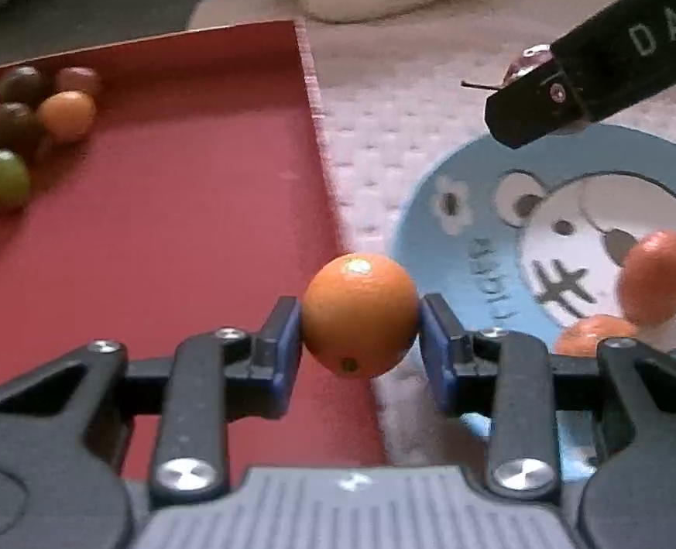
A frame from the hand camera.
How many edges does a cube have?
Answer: 12 edges
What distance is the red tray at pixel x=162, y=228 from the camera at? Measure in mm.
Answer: The red tray at pixel x=162, y=228 lies at roughly 261 mm from the camera.
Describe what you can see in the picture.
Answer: Your gripper is holding an orange fruit above a pale textured cloth, with a red tray holding a few small round items on the left, and a blue plate with a cartoon face and reddish-orange items on the right, where another dark gripper is also visible.
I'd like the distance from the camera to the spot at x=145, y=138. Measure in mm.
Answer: From where the picture was taken, the spot at x=145, y=138 is about 303 mm away.
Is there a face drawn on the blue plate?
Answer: Yes, a cartoon face.
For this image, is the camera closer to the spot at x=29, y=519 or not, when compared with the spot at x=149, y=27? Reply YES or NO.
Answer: YES.
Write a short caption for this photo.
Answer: A robot gripper holds a small orange fruit between a red tray and a blue cartoon plate.
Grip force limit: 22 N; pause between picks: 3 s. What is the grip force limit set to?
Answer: 22 N
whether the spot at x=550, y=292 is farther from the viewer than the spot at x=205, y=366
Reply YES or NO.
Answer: YES.
